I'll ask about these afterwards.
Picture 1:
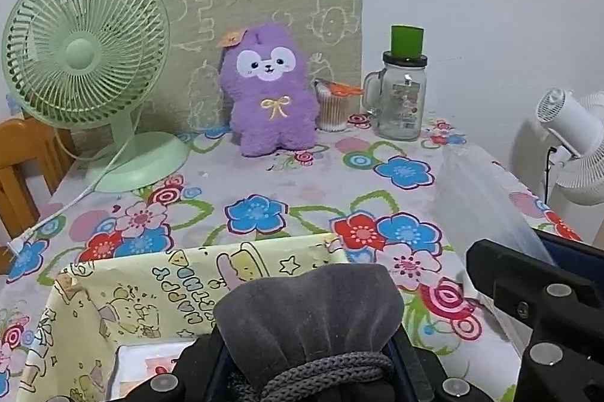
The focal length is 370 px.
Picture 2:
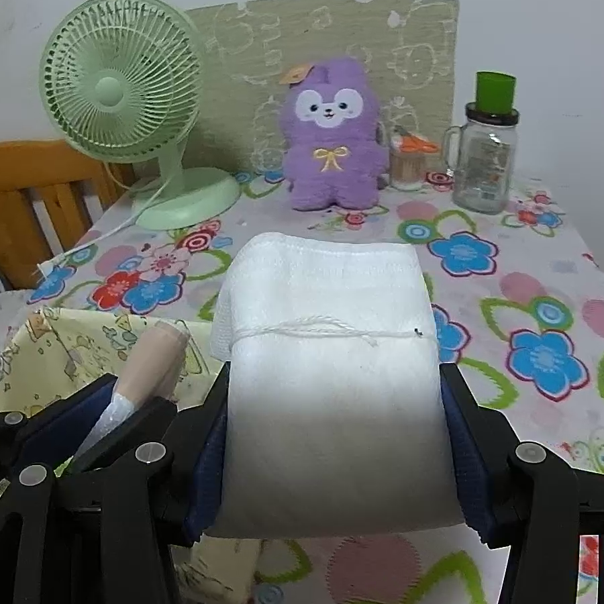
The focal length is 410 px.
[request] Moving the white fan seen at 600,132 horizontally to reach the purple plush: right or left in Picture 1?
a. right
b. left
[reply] b
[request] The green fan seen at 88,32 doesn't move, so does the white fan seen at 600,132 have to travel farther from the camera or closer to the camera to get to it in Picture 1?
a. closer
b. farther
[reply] a
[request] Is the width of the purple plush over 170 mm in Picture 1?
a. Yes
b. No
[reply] b
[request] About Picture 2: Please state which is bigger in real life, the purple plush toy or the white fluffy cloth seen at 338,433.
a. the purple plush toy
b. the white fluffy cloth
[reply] a
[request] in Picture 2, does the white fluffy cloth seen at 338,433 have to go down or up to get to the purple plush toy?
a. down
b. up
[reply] b
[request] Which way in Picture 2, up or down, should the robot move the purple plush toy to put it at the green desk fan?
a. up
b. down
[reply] a
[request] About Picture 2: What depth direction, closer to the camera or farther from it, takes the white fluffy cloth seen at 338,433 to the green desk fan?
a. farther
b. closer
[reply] a
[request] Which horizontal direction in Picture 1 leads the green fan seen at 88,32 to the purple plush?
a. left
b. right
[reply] b
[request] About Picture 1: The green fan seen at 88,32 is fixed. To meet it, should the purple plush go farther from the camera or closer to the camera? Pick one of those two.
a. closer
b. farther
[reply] a
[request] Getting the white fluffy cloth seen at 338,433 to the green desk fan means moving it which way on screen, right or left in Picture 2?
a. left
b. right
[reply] a
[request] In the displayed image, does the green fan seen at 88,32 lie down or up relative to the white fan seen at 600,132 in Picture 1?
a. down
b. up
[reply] b
